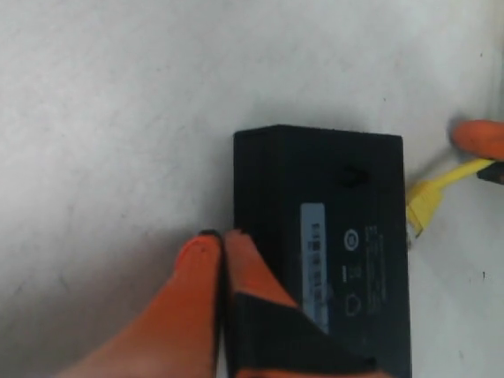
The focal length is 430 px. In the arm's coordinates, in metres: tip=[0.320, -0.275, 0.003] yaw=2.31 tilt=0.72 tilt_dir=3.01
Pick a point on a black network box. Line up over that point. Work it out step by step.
Black network box: pixel (328, 220)
Where the gripper would land: (226, 262)
Error right in the picture ≈ 0.018 m
Error up in the picture ≈ 0.012 m
Picture right, in the arm's axes = (cos(yaw), sin(yaw)) = (cos(2.31), sin(2.31)) = (-0.674, 0.739)
Picture up, in the arm's axes = (-sin(yaw), cos(yaw)) = (-0.739, -0.674)
Move = error right × picture right + error up × picture up = 0.018 × (-0.674, 0.739) + 0.012 × (-0.739, -0.674) = (-0.021, 0.005) m
Target = tip + move = (0.320, -0.275) + (-0.021, 0.005) = (0.299, -0.270) m
Length of the move = √((-0.021)² + 0.005²) = 0.022 m
Lined up before moving (within 0.02 m)? 0.022 ≥ 0.02, so no
